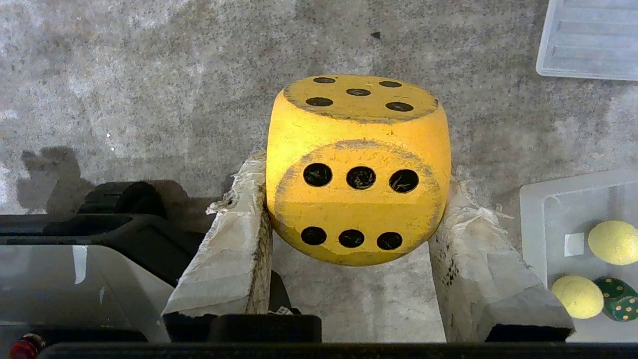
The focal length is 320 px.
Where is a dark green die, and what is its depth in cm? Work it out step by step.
Pixel: (620, 298)
Edges: (616, 278), (616, 320)
Apparent size = 320 − 278 = 42 px
True size ≈ 6.5 cm
Distance from the camera = focal length × true size ÷ apparent size = 320 × 6.5 ÷ 42 = 49.5 cm
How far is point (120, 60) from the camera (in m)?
0.491
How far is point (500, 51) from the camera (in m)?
0.455
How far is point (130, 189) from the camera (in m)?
0.475
